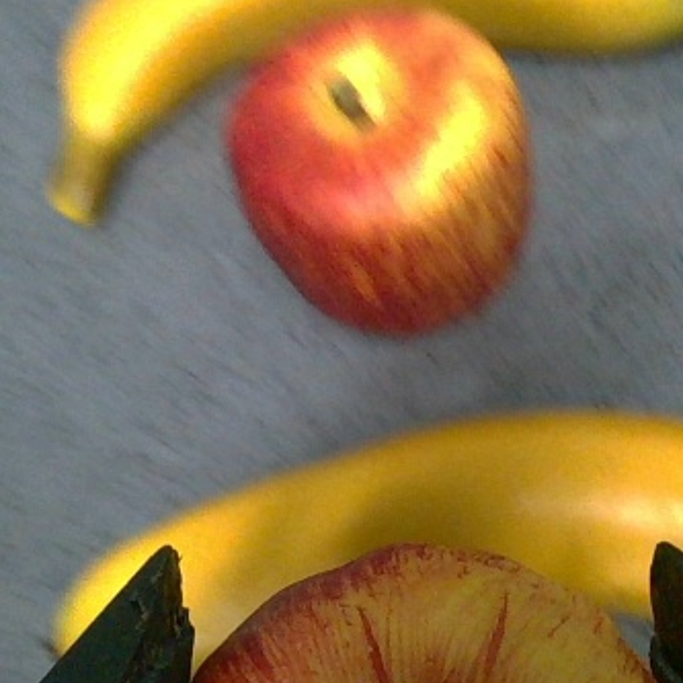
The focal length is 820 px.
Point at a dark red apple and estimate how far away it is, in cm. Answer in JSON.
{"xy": [378, 134], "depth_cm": 16.6}
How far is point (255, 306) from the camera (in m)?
0.231
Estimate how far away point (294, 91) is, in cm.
17.6
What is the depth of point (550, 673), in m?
0.079
